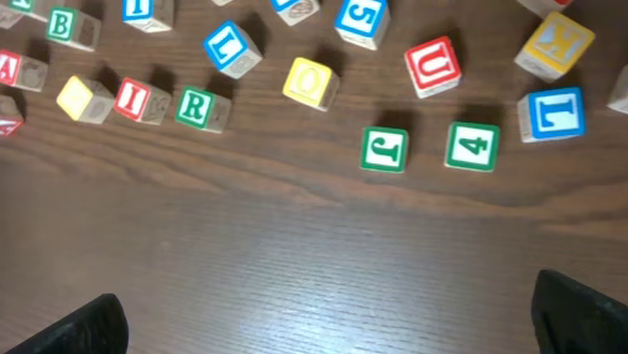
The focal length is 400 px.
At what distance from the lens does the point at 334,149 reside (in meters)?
0.322

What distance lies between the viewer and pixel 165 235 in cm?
36.5

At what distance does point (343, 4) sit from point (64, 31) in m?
0.256

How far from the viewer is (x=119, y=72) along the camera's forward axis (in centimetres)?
37.8

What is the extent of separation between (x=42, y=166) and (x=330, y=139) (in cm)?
30.1

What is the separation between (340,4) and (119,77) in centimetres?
21.9

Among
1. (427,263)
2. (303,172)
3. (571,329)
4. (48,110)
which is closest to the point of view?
(571,329)

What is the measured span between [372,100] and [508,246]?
0.147 meters

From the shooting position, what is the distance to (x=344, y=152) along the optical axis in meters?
0.320

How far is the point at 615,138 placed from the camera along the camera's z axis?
0.881 feet

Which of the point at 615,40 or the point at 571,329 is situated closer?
the point at 571,329

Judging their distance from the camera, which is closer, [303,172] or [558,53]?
[558,53]

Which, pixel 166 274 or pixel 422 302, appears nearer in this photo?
pixel 422 302

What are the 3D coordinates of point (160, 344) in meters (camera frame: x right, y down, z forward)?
(-0.141, 0.153, 0.368)

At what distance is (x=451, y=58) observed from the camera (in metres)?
0.268

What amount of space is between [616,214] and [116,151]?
0.410 metres

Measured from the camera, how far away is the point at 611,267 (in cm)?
27.0

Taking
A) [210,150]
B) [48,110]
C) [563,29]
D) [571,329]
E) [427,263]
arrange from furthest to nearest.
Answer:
[48,110], [210,150], [427,263], [563,29], [571,329]

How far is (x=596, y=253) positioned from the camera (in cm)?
27.2

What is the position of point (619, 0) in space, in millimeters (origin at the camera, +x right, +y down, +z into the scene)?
(208, -120, 267)

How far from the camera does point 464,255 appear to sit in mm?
296

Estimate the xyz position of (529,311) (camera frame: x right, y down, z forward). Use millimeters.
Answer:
(153, 95, 284)

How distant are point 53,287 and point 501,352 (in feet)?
1.351
